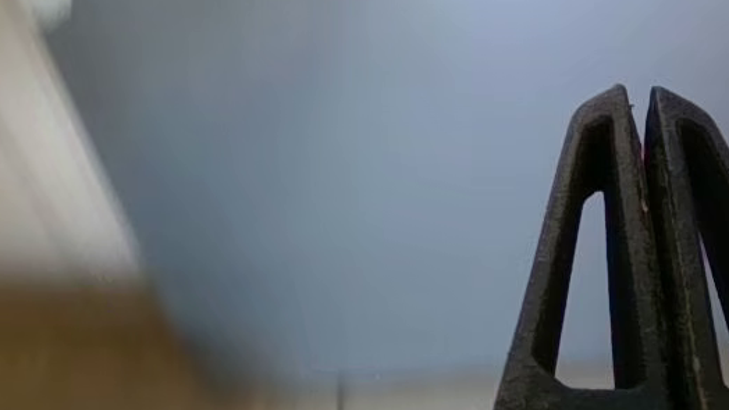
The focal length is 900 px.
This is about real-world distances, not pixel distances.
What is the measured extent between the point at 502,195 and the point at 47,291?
51.6 centimetres

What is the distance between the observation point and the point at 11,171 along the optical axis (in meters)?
0.821

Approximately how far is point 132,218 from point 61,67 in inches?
6.83

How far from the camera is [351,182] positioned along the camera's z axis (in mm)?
696

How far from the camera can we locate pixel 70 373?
1.081m

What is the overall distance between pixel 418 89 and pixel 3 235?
1.561 feet

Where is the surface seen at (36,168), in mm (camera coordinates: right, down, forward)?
(-264, -33, 818)

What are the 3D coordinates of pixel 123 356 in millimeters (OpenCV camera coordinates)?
(-257, 164, 1085)

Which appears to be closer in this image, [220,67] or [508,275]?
[220,67]

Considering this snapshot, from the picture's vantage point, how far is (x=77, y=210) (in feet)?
2.864

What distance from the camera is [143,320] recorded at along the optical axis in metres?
1.060

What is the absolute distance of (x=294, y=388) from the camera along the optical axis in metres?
1.042

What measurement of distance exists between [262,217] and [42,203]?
0.236 m

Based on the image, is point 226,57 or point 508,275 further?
point 508,275

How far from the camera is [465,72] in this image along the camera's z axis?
0.595 meters

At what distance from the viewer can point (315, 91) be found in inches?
23.89

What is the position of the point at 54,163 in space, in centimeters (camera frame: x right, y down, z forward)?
(-24.9, -3.7, 81.4)

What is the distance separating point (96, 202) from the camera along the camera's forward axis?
863 millimetres

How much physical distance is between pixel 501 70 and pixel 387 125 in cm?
9.4

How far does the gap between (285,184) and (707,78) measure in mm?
319
